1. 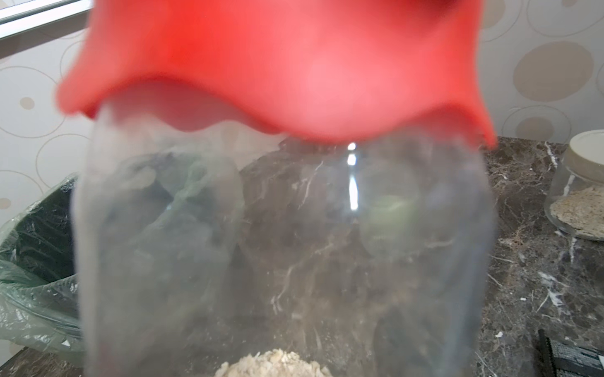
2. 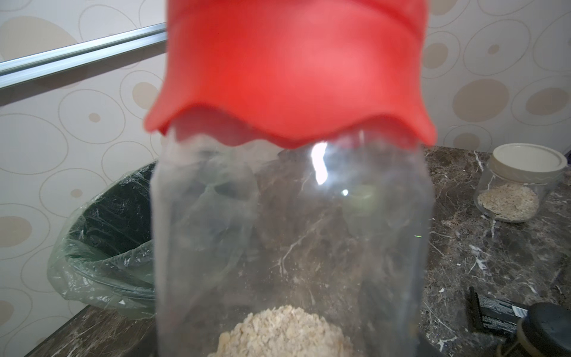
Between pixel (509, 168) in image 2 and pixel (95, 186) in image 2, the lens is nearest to pixel (509, 168) in image 2.
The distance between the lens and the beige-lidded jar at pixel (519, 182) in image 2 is 32 cm.
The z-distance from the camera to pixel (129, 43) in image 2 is 41 cm.
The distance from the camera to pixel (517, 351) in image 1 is 33 cm.
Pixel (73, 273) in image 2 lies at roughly 19 cm from the camera.
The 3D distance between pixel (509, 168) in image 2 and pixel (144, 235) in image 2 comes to 60 cm.
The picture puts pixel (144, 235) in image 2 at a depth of 33 cm.
